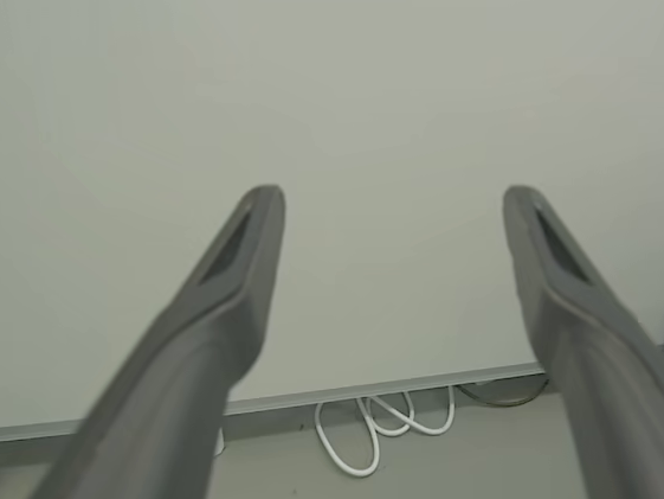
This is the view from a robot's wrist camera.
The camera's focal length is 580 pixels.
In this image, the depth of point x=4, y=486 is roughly 30.8 inches.
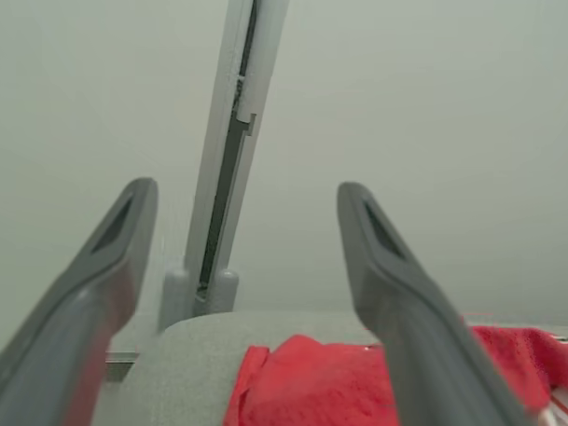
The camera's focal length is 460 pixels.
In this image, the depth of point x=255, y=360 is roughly 14.9 inches.
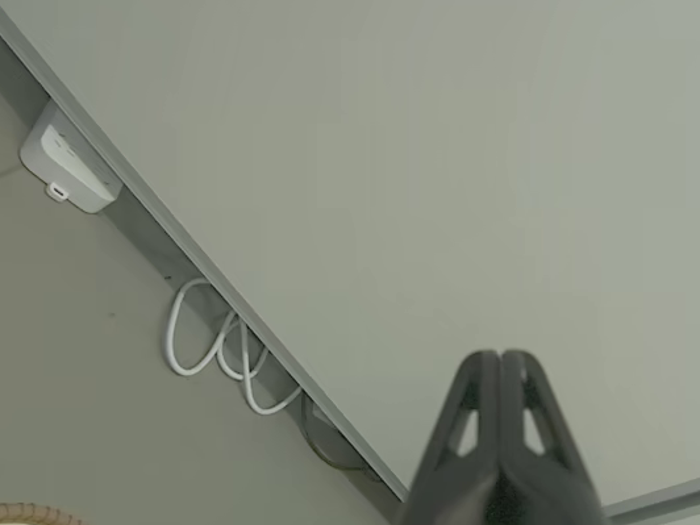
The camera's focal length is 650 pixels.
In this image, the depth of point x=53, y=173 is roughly 29.2 inches.
